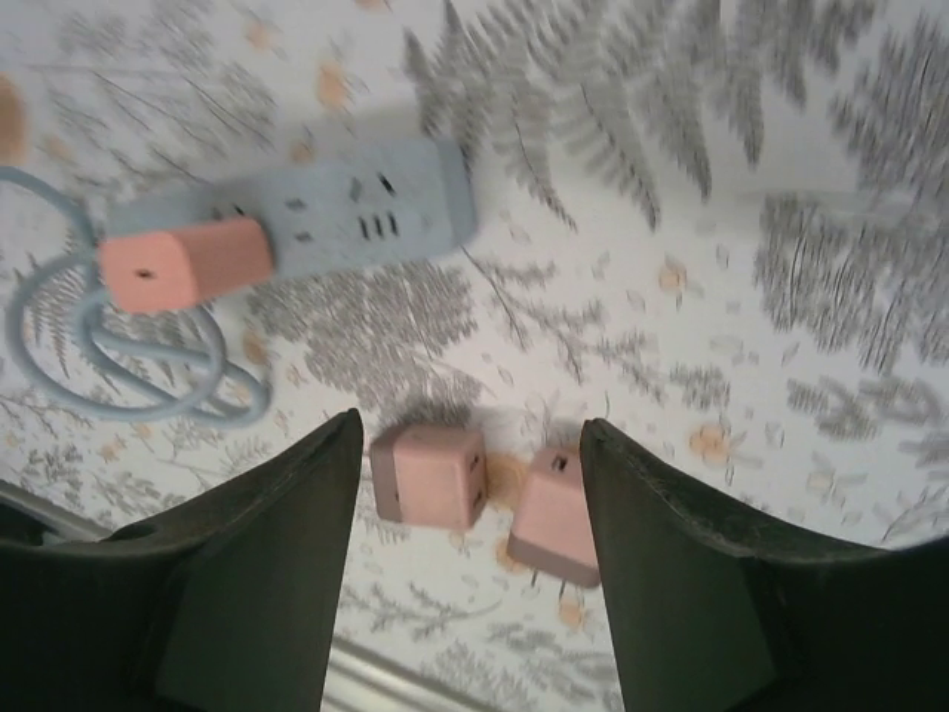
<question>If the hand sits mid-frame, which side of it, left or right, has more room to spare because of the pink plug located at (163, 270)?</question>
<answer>right</answer>
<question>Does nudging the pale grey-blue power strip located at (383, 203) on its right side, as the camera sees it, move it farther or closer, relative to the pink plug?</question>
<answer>closer</answer>
